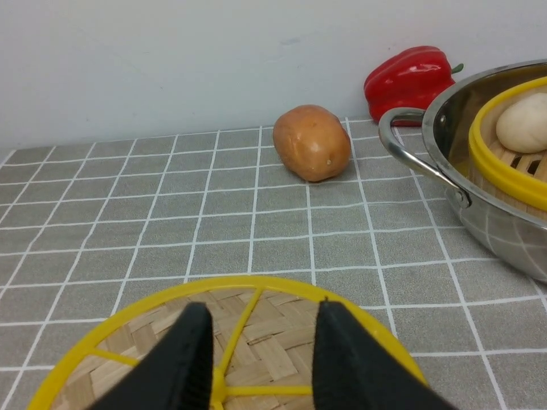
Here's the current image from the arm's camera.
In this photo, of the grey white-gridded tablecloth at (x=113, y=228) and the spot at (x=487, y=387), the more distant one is the grey white-gridded tablecloth at (x=113, y=228).
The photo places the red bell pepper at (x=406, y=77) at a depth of 492 mm.
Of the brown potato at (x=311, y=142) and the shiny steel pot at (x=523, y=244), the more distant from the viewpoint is the brown potato.
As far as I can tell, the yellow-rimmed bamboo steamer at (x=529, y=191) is 307 mm from the camera.
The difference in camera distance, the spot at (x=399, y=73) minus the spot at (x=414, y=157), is 156 mm.
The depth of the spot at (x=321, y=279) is 353 mm.
